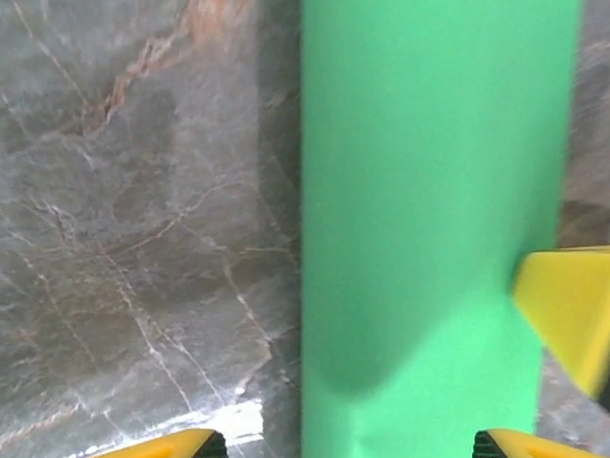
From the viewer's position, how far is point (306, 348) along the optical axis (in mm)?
124

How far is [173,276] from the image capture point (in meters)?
0.112

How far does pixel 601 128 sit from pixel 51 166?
0.144 m

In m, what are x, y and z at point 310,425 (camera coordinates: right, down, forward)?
(0.002, 0.049, 0.127)

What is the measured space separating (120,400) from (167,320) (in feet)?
0.065

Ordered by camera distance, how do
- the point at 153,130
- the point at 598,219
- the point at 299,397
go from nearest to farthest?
the point at 153,130
the point at 299,397
the point at 598,219

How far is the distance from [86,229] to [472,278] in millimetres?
94

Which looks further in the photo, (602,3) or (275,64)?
(602,3)

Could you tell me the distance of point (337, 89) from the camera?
4.54 inches

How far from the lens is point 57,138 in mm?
101

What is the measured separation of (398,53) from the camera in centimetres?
11.8

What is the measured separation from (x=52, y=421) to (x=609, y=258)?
0.412 feet

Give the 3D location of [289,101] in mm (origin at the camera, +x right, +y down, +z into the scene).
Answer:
(-3, -27, 115)

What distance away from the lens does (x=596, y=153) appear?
0.150 m

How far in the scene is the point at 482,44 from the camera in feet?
0.416

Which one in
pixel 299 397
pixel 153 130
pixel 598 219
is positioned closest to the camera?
pixel 153 130

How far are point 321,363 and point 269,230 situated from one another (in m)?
0.034

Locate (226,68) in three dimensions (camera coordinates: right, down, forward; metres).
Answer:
(-0.016, -0.033, 0.110)

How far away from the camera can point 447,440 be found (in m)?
0.141

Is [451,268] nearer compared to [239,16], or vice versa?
[239,16]

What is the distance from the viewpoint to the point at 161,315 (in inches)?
4.44

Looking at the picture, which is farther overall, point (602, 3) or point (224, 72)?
point (602, 3)

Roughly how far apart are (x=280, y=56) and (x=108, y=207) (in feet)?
0.155
